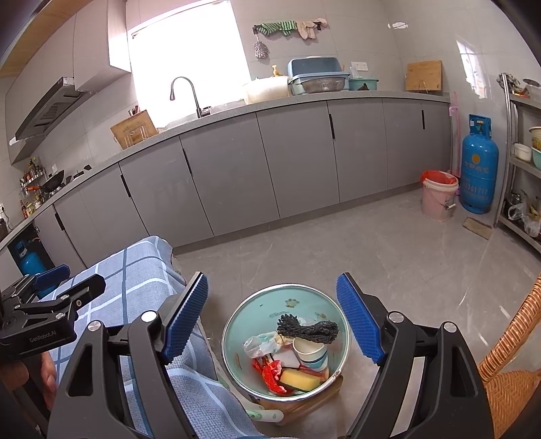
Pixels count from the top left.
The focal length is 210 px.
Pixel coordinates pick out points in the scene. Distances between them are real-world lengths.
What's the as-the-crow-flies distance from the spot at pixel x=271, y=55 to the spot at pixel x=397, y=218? 59.7in
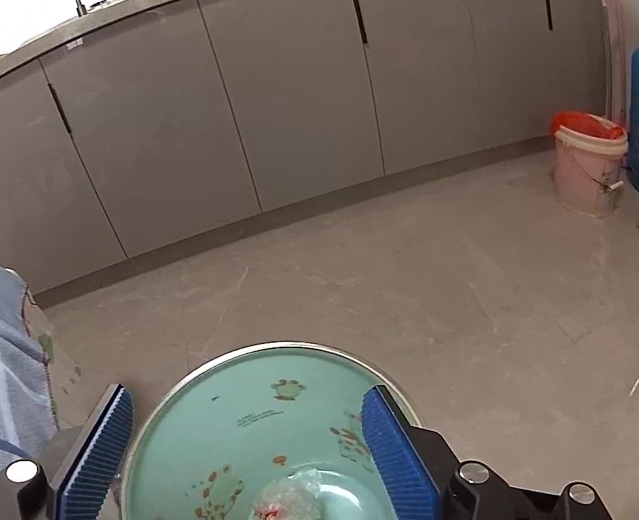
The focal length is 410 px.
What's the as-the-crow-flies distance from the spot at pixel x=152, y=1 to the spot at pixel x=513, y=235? 43.7in
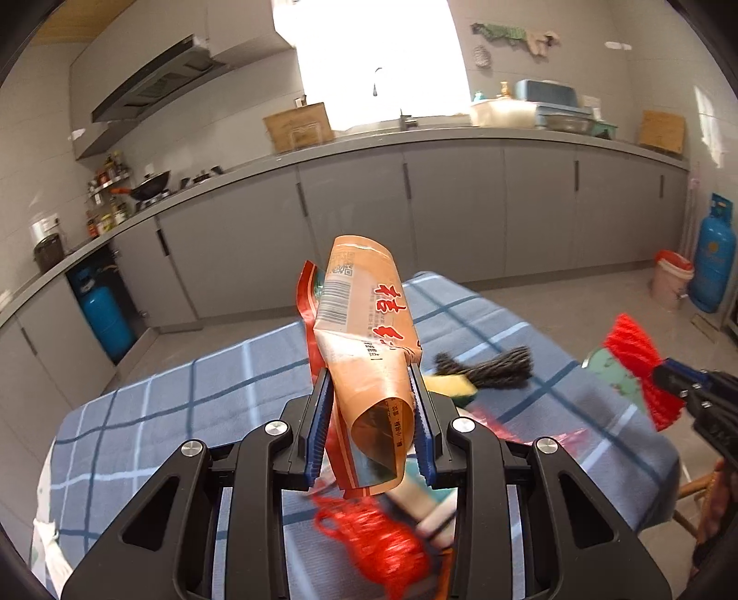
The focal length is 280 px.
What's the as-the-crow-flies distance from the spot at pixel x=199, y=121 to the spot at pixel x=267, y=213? 41.3in
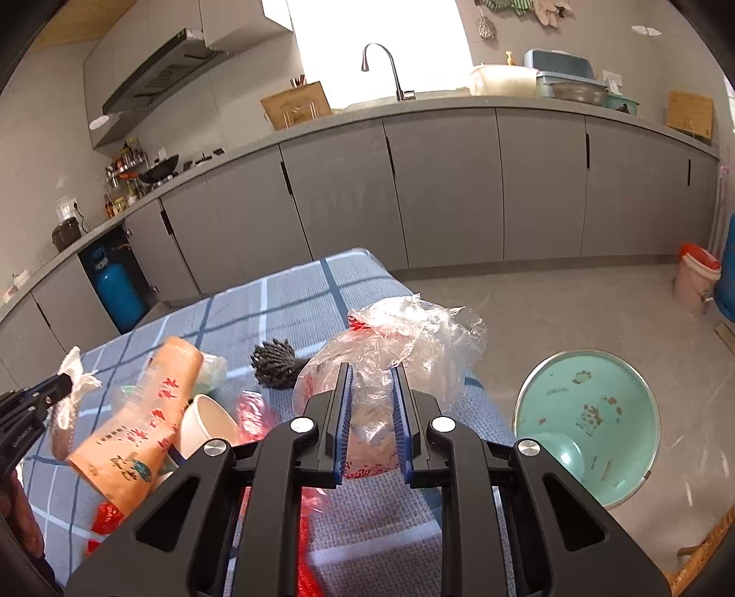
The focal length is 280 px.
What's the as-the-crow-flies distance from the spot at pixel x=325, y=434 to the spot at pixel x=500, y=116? 44.3in
